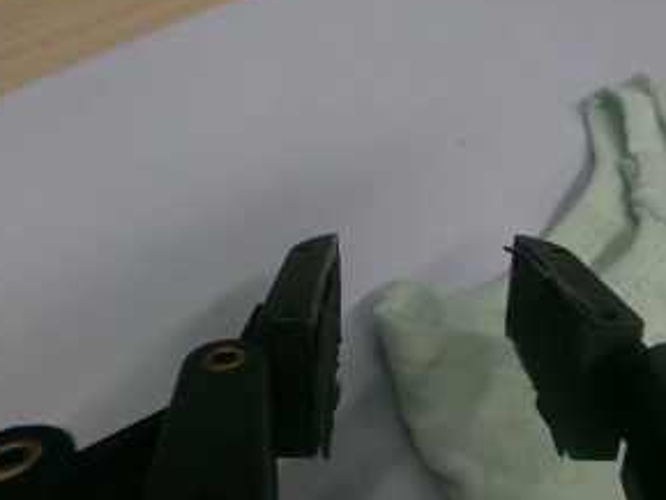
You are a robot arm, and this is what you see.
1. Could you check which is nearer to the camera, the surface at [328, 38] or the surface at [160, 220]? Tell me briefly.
The surface at [160, 220], it seems.
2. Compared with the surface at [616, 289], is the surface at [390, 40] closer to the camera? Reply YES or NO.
NO
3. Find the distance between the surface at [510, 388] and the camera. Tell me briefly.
It's about 4.3 inches away.
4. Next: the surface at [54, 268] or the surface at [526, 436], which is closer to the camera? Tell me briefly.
The surface at [526, 436] is nearer.
